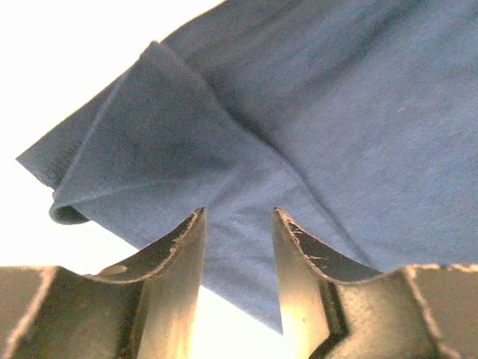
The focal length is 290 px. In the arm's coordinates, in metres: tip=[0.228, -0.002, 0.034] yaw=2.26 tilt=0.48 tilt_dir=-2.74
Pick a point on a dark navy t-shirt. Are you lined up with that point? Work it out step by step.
Dark navy t-shirt: at (329, 111)
Where the gripper would land: (231, 193)
Gap right in the picture ≈ 0.055 m
Gap up in the picture ≈ 0.047 m
Picture right, in the arm's axes = (cos(yaw), sin(yaw)) = (cos(2.26), sin(2.26)) = (-0.636, 0.772)
Picture up, in the arm's axes = (-sin(yaw), cos(yaw)) = (-0.772, -0.636)
Move = gap right * picture right + gap up * picture up = 0.055 * (-0.636, 0.772) + 0.047 * (-0.772, -0.636) = (-0.071, 0.013) m
Target = tip + move = (0.228, -0.002) + (-0.071, 0.013) = (0.157, 0.011) m
Distance to move = sqrt((-0.071)^2 + 0.013^2) = 0.072 m
Lined up (within 0.02 m)? 0.072 >= 0.02, so no
